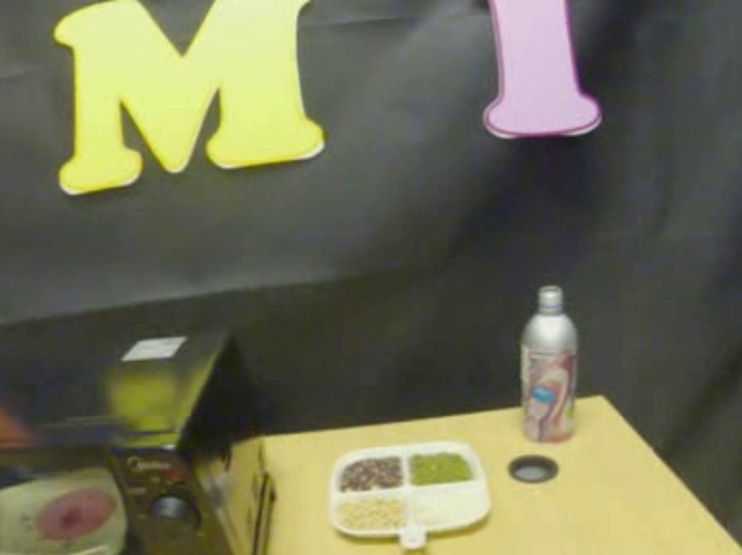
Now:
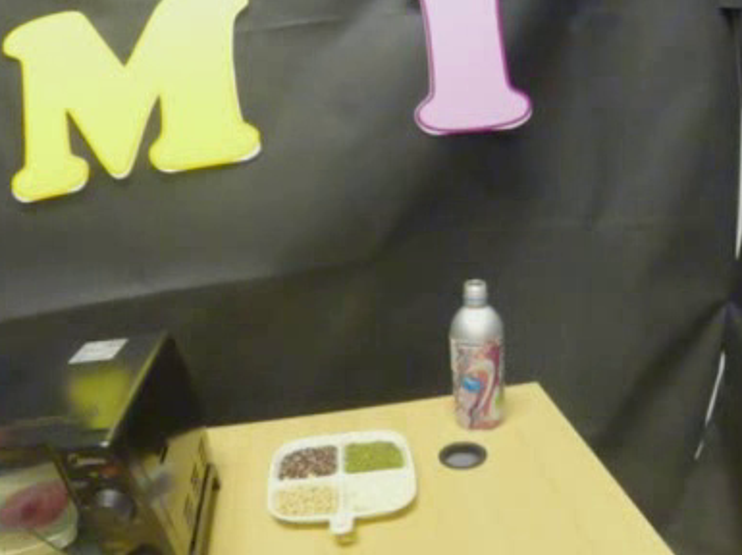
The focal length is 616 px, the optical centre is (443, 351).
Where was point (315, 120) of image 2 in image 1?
[380, 119]
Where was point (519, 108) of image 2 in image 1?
[588, 114]
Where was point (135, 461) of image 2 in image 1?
[201, 466]
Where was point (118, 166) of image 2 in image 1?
[174, 160]
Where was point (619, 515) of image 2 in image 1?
[703, 534]
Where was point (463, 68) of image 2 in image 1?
[532, 71]
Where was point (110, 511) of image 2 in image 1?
[171, 521]
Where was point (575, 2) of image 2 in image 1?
[641, 9]
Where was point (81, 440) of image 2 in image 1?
[138, 442]
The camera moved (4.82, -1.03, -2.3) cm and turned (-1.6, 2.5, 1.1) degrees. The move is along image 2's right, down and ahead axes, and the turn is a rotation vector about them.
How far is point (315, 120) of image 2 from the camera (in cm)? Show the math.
Match in image 1: (380, 119)
Lens distortion: too large to triangulate
Estimated depth ≈ 70.1 cm
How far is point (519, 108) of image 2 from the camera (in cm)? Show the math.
Match in image 1: (588, 114)
Lens distortion: too large to triangulate
Estimated depth ≈ 73.3 cm
